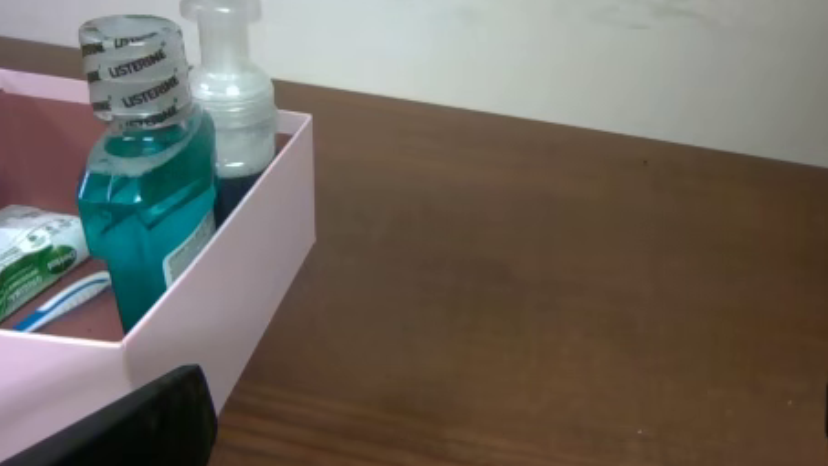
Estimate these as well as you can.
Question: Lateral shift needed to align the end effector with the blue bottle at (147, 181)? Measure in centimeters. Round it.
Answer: 12 cm to the left

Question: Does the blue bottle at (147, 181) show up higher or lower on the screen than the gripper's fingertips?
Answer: Higher

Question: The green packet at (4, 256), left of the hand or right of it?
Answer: Left

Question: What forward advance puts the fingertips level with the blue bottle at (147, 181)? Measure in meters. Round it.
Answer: ~0.12 m

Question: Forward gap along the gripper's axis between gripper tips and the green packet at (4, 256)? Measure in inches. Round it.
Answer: ~7 in

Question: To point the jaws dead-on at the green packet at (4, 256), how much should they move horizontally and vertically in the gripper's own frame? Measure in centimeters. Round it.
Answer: 25 cm to the left / 9 cm down

